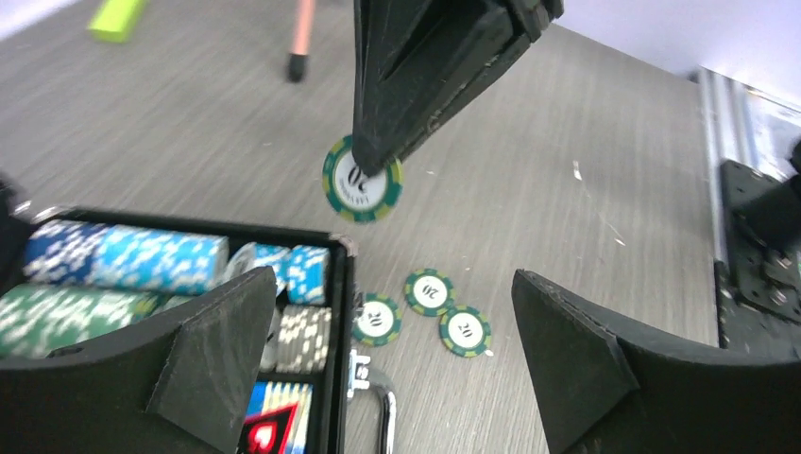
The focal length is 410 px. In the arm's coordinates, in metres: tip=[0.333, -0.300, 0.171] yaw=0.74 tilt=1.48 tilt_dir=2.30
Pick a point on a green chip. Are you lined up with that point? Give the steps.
Green chip: at (363, 198)
Going straight down, the gripper lands at: (362, 373)
Offset right in the image ≈ -0.012 m
Offset up in the image ≈ 0.043 m
Image right, in the arm's axes = (cos(yaw), sin(yaw)) = (cos(0.74), sin(0.74)) = (0.738, 0.674)
Image up, in the arm's axes = (-sin(yaw), cos(yaw)) = (-0.674, 0.738)
Move = offset right × image right + offset up × image up = -0.012 × (0.738, 0.674) + 0.043 × (-0.674, 0.738) = (-0.038, 0.024) m
New position = tip + move = (0.333, -0.300) + (-0.038, 0.024) = (0.295, -0.276) m
Distance to move = √((-0.038)² + 0.024²) = 0.045 m
Lined up (within 0.02 m)? 0.045 ≥ 0.02, so no
